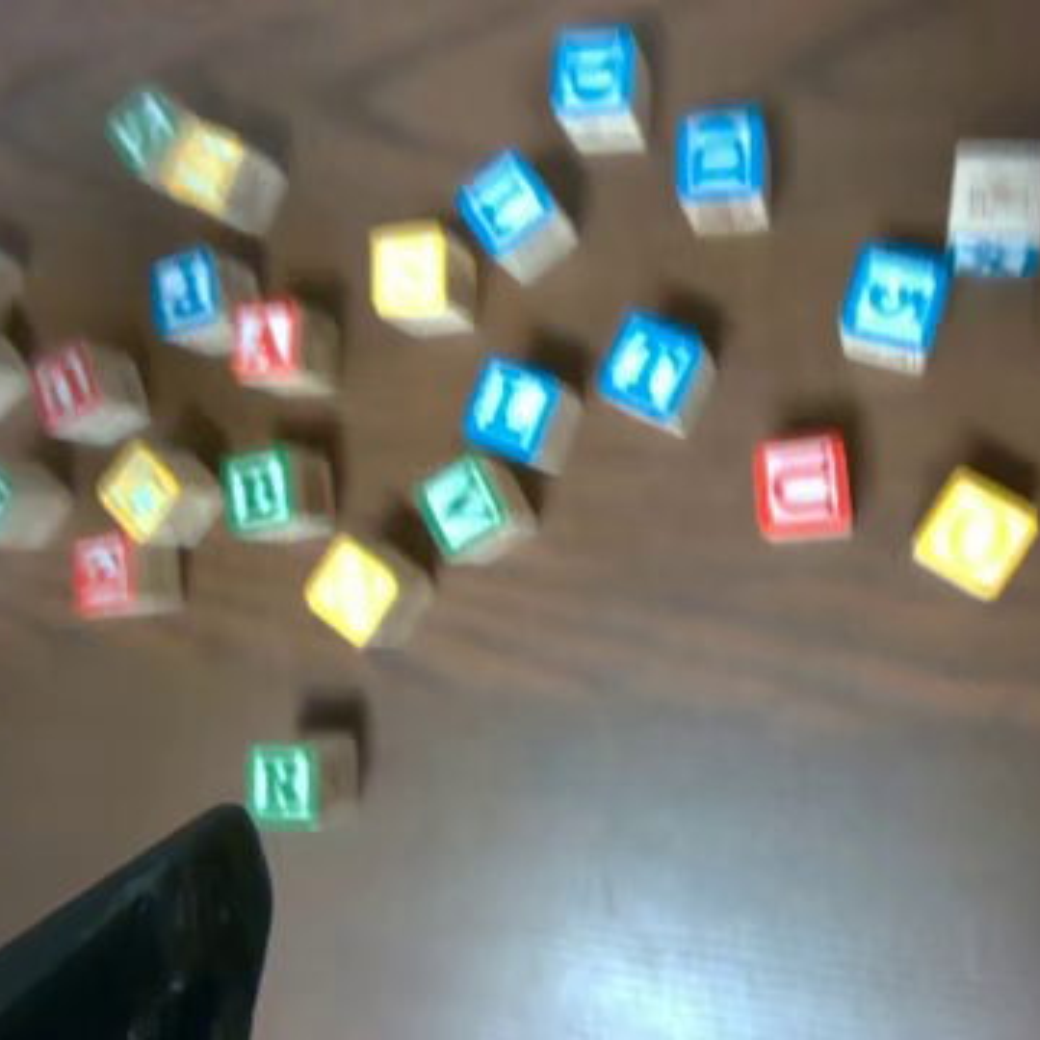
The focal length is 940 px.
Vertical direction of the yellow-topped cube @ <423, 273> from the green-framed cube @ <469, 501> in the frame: up
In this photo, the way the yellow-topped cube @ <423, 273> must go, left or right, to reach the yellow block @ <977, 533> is right.
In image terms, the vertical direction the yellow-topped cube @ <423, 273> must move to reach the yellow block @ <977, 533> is down.
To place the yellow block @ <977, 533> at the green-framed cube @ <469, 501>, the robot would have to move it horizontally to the left in the image.
